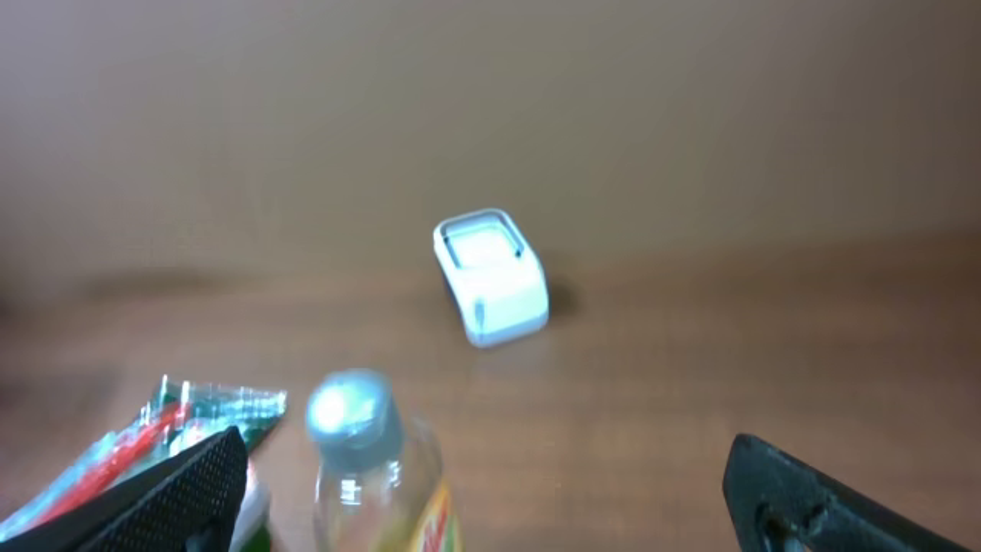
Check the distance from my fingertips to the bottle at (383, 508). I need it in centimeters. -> The bottle at (383, 508) lies roughly 10.5 cm from the fingertips.
